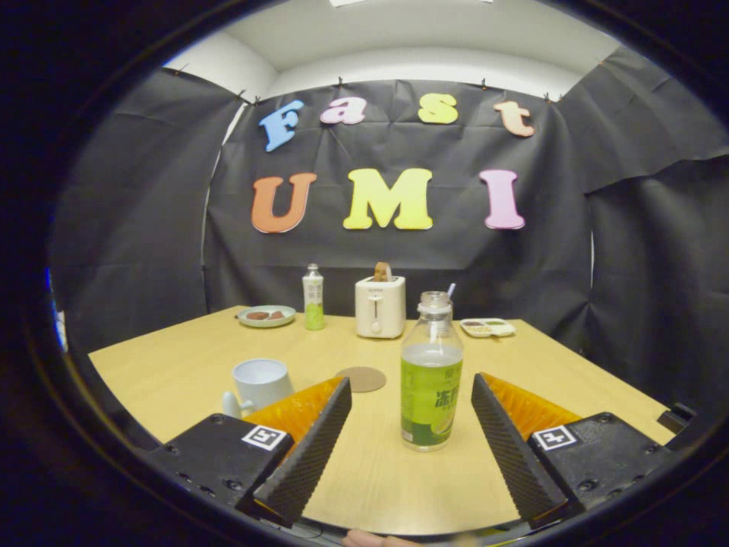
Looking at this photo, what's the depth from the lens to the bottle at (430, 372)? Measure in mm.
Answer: Close to 185mm.
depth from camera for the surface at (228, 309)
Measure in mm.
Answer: About 882mm.
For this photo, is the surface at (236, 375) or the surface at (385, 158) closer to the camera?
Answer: The surface at (236, 375) is nearer the lens.
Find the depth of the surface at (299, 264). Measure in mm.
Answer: It's about 975mm away.
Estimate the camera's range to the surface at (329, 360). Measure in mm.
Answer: Roughly 486mm.
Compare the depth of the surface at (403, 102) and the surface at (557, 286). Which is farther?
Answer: The surface at (403, 102), by depth.
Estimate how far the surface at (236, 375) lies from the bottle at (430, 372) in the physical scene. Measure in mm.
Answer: Just about 228mm.
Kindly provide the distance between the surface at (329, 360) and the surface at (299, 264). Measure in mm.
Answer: It comes to 579mm.
